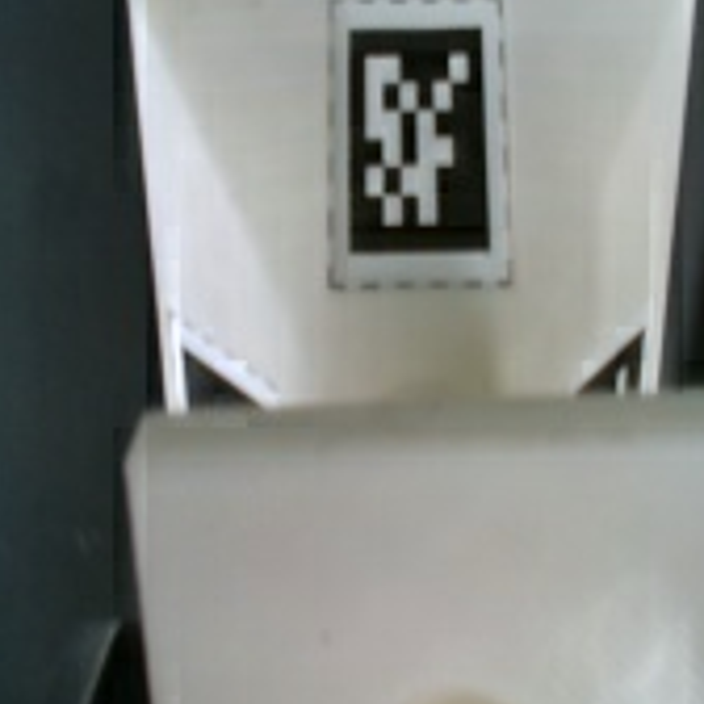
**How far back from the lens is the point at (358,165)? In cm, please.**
Around 10.7 cm.

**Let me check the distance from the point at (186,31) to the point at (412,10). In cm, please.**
About 3.6 cm.

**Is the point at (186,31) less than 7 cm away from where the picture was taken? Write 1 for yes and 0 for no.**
0

